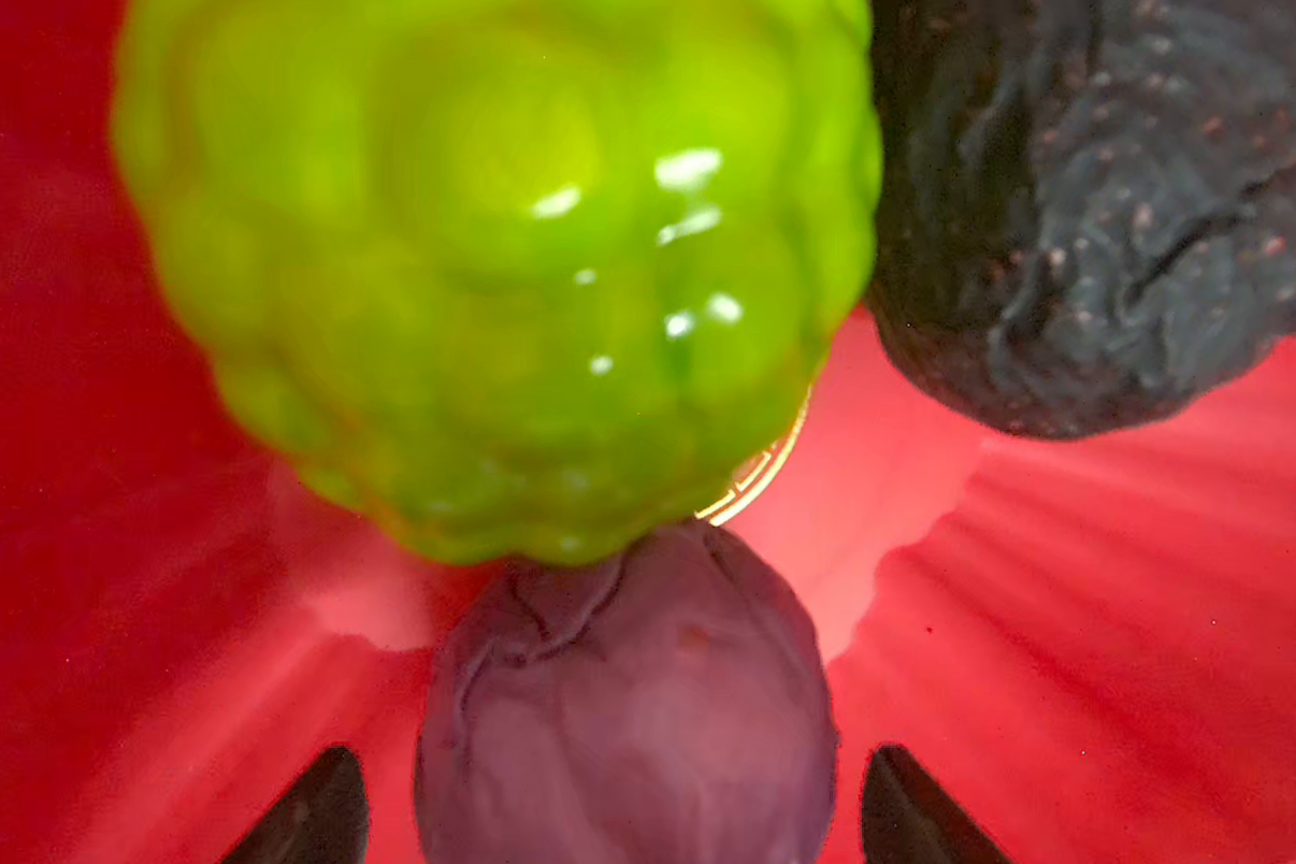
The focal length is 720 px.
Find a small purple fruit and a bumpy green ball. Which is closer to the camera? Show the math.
Small purple fruit: pixel (623, 778), depth ≈ 8.2 cm
Bumpy green ball: pixel (494, 129), depth ≈ 4.5 cm
Comparison: 4.5 < 8.2
Closer to the camera: bumpy green ball
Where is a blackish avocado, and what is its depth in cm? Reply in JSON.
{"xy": [1118, 210], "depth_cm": 7.8}
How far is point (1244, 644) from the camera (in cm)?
12.8
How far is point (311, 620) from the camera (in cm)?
11.9
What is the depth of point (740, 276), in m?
0.055
